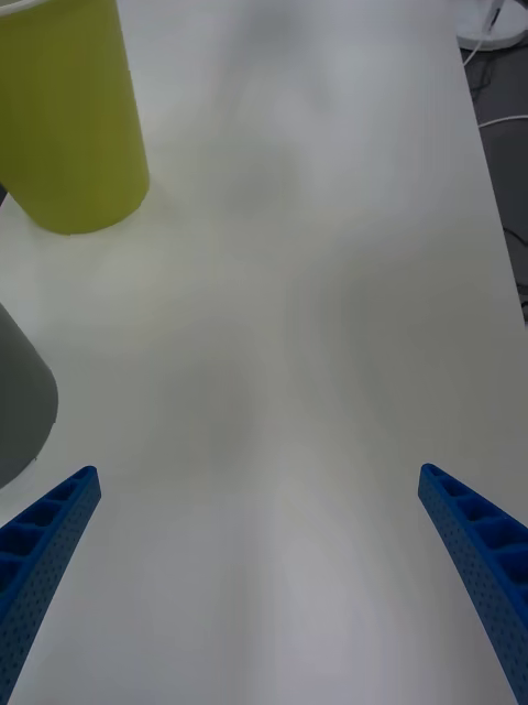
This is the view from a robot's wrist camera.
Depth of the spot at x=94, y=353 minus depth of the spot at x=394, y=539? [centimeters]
9.2
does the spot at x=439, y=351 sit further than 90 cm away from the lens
No.
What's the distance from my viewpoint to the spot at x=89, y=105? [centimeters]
39.0
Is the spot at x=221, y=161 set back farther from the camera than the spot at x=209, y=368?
Yes.
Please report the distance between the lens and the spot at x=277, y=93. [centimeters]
63.4
